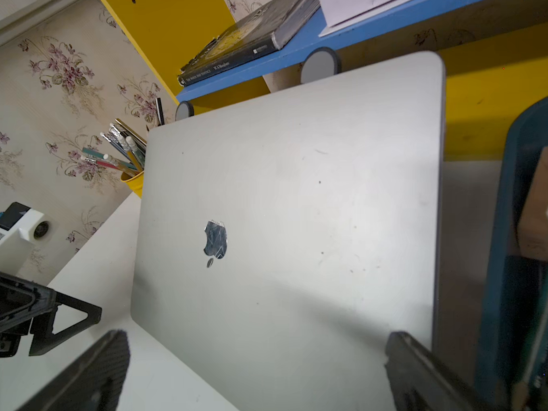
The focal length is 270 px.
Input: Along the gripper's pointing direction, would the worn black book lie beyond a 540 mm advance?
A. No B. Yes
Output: A
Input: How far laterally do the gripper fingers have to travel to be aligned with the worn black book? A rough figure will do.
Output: Right by 15 mm
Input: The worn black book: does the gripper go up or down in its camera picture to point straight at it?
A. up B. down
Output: A
